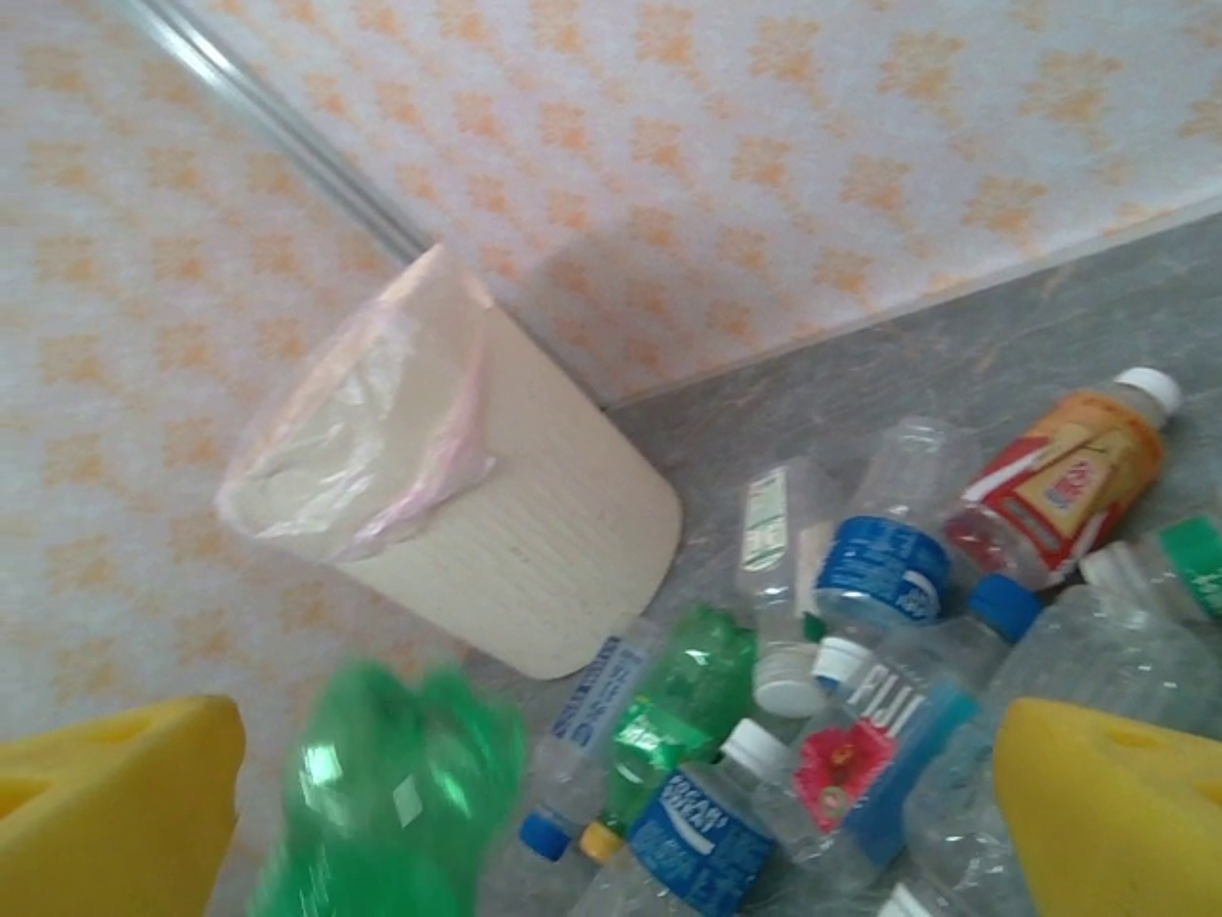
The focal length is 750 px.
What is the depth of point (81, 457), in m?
0.67
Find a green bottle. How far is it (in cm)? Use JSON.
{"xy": [694, 696], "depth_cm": 43.3}
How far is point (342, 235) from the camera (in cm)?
85.4
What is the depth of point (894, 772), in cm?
31.6
